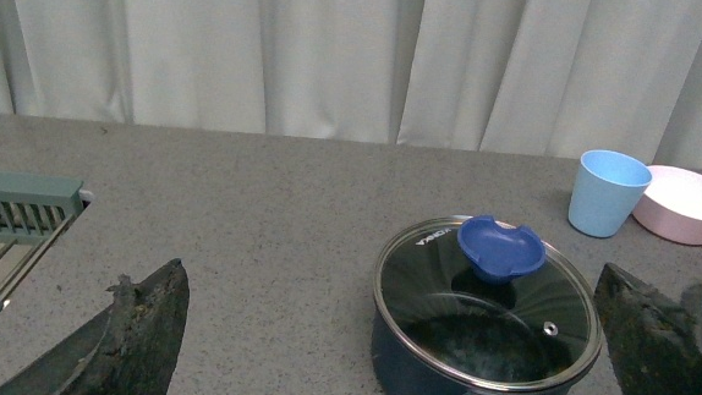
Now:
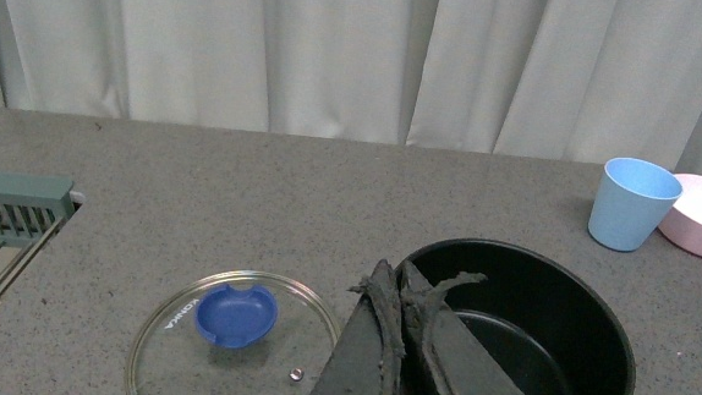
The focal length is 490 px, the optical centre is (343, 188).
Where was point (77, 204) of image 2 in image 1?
[86, 202]
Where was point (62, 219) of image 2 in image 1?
[72, 216]
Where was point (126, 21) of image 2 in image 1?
[130, 30]
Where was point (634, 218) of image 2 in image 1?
[608, 205]
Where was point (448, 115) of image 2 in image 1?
[435, 114]
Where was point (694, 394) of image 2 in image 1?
hidden
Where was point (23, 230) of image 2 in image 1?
[35, 228]
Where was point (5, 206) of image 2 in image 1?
[18, 205]
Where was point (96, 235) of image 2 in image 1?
[105, 229]
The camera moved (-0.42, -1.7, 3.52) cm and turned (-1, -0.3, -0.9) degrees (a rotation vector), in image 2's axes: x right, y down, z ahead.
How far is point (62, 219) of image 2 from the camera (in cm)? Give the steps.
Match in image 1: (72, 216)
Lens distortion: small
Corrected for the turn = (72, 216) rotated by (1, 0.3, 0.9) degrees = (75, 203)
Shift in y = 203 − 219 = -16 px
Pixels from centre = 203 − 188 = 15 px
Depth = (focal length × move down − pixels from centre × move ahead) ÷ shift = (490 × (-1.7) − 15 × 3.52) ÷ (-16) = (-833 − 52.8) ÷ (-16) = -885.8 ÷ (-16) = 55.4 cm
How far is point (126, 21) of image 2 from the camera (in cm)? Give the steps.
Match in image 1: (130, 30)
Lens distortion: small
Corrected for the turn = (130, 30) rotated by (1, 0.3, 0.9) degrees = (134, 18)
Shift in x = 134 − 126 = 8 px, too small to triangulate
Estimated depth ≈ 62.7 cm
